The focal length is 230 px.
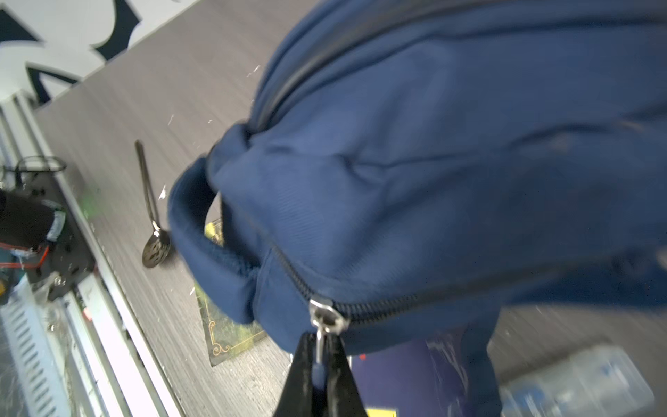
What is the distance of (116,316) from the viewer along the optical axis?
0.288 meters

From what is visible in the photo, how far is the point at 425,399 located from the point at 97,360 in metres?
0.359

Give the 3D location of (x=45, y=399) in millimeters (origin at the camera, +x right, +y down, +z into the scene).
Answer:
(-305, 197, 257)

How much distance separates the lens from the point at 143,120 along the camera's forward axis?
39.2 cm

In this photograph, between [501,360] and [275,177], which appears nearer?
[275,177]

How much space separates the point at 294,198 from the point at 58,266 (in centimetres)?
40.3

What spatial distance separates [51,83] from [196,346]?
58.0 centimetres

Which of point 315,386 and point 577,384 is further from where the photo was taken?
point 577,384

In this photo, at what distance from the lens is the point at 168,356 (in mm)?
263

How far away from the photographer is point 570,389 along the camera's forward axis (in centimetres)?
21.0

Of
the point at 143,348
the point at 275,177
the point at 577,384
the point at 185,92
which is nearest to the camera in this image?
the point at 275,177

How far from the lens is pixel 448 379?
0.738 ft

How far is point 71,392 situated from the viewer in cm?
25.7

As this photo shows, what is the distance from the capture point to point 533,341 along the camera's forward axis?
0.229m

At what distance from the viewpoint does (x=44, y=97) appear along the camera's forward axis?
0.464m

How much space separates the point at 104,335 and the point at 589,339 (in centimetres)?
52.0

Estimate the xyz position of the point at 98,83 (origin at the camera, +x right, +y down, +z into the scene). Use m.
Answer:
(-0.417, -0.223, 0.439)
